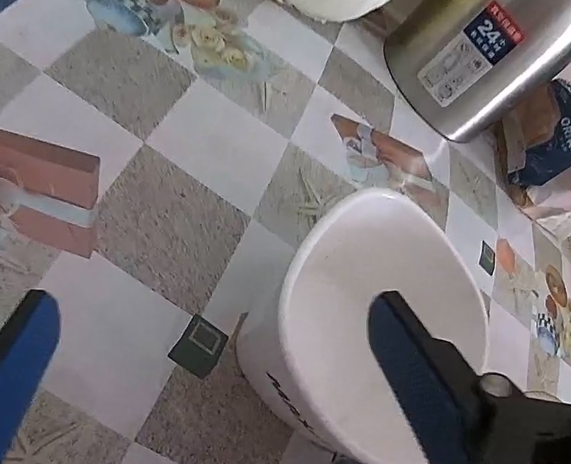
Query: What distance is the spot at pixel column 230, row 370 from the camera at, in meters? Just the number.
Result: 0.188
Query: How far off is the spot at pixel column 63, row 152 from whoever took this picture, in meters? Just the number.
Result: 0.180
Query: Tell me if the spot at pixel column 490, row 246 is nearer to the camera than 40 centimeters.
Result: yes
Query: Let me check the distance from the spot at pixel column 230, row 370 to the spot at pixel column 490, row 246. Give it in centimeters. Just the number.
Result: 24.7
